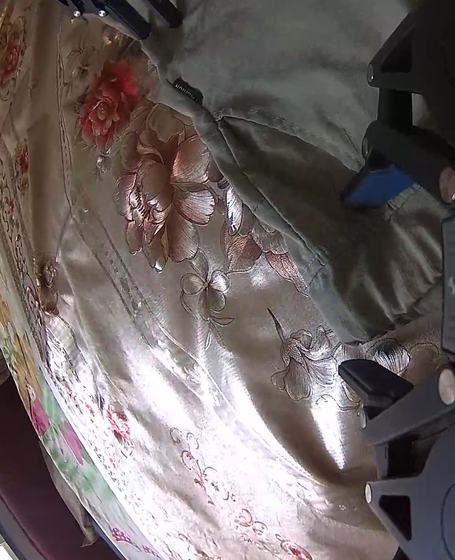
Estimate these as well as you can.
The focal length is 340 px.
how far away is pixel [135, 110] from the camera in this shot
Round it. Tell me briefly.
The depth is 9 inches.
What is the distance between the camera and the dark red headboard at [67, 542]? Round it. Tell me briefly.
Close to 49 inches.
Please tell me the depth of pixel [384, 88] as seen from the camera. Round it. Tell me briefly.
It's about 3 inches away.
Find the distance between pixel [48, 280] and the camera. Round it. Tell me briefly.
Close to 16 inches.
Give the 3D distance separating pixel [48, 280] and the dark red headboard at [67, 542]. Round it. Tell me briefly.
Around 66 inches, point to point.
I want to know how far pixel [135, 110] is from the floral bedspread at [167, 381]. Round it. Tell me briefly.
About 9 inches, straight-line.
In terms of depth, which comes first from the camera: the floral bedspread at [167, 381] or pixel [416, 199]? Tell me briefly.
Pixel [416, 199] sits closer.
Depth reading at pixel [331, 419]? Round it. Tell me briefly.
Its depth is about 7 inches.
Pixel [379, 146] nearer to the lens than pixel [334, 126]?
Yes
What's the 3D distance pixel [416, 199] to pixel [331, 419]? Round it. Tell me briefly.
About 5 inches, straight-line.
